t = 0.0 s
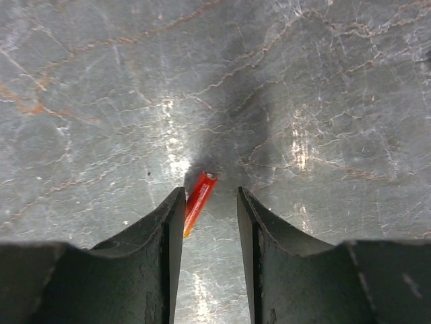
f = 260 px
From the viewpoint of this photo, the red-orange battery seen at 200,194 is 15.4 centimetres away.
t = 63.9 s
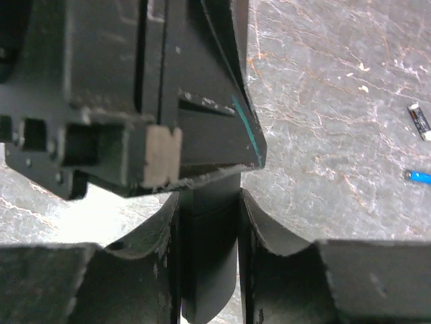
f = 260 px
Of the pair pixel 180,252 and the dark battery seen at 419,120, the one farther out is the dark battery seen at 419,120.
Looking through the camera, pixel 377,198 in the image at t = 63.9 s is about 28.1 centimetres away.
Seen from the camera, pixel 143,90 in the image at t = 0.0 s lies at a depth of 14.4 centimetres.
